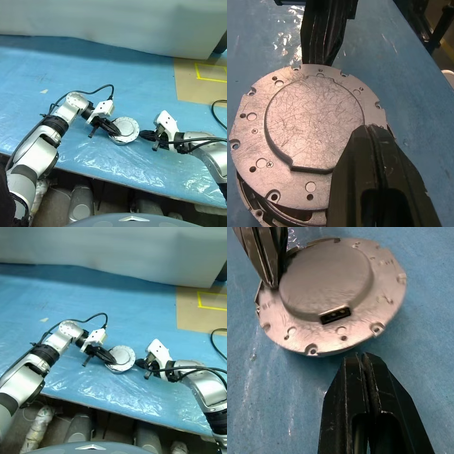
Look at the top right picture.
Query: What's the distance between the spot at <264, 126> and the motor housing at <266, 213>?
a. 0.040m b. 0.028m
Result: a
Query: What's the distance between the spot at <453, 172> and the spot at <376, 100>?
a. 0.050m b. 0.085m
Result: b
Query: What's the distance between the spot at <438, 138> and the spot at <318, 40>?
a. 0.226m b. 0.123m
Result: b
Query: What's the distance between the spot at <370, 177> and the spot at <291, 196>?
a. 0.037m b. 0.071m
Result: a
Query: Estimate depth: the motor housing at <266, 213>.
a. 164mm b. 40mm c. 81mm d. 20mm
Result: c
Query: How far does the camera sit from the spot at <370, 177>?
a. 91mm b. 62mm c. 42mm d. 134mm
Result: b
